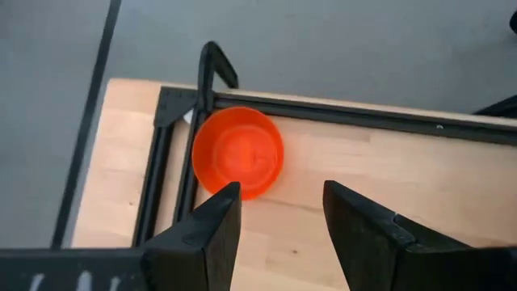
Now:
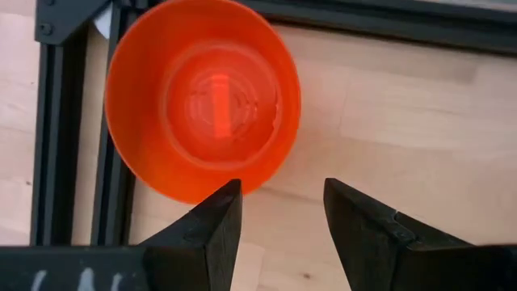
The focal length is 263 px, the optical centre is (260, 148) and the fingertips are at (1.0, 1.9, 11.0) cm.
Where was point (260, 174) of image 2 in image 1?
[263, 190]
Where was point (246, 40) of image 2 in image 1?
[258, 124]
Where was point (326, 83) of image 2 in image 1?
[298, 143]
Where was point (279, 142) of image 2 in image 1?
[274, 173]
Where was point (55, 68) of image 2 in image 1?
[160, 138]
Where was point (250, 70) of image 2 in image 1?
[260, 138]
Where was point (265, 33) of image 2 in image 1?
[268, 122]
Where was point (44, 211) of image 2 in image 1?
[144, 219]
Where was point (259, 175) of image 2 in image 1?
[264, 189]
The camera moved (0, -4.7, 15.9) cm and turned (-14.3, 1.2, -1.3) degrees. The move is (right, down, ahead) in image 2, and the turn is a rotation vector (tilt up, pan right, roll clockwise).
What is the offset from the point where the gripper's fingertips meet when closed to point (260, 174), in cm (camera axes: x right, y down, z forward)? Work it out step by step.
Same point in image 1: (263, 190)
Lens distortion: small
Corrected for the turn = (263, 190) rotated by (14.3, -1.2, 1.3) degrees = (257, 124)
Disparity in y = 124 - 174 = -50 px
Pixels from centre = 124 - 148 = -24 px
Depth = (focal length * move down - pixels from centre * move ahead) / disparity = (263 * (-4.7) - (-24) * 15.9) / (-50) = (-1236.1 - (-381.6)) / (-50) = -854.5 / (-50) = 17.1 cm
Right of the camera = (x - centre x) * depth / focal length = (260 - 260) * 17.1 / 263 = 0.0 cm
Down from the camera = (y - centre y) * depth / focal length = (174 - 148) * 17.1 / 263 = 1.7 cm
From the fingertips = (right, down, depth) - fingertips = (0.0, 1.7, 17.1) - (1.0, 1.9, 11.0) = (-1.0, -0.2, 6.1) cm
If I closed now, would that point be between the fingertips? no
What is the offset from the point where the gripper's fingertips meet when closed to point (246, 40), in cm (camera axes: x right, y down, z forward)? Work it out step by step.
Same point in image 1: (258, 124)
Lens distortion: small
Corrected for the turn = (258, 124) rotated by (14.3, -1.2, 1.3) degrees = (254, 55)
Disparity in y = 55 - 40 = 15 px
Pixels from centre = 55 - 148 = -93 px
Depth = (focal length * move down - pixels from centre * move ahead) / disparity = (263 * (-4.7) - (-93) * 15.9) / 15 = (-1236.1 - (-1478.7)) / 15 = 242.6 / 15 = 16.2 cm
Right of the camera = (x - centre x) * depth / focal length = (246 - 260) * 16.2 / 263 = -0.9 cm
Down from the camera = (y - centre y) * depth / focal length = (40 - 148) * 16.2 / 263 = -6.7 cm
From the fingertips = (right, down, depth) - fingertips = (-0.9, -6.7, 16.2) - (1.0, 1.9, 11.0) = (-1.9, -8.6, 5.2) cm
If I closed now, would that point be between the fingertips? no
